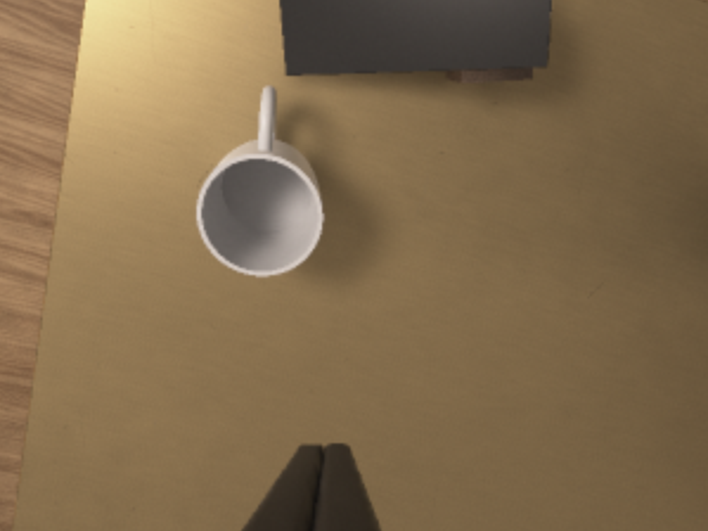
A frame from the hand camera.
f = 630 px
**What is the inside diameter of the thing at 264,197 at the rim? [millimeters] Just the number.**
82

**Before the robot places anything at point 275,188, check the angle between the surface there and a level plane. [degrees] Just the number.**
0

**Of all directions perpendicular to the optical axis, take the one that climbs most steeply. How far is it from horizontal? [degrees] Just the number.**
20

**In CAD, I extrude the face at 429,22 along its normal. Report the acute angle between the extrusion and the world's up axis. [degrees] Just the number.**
24

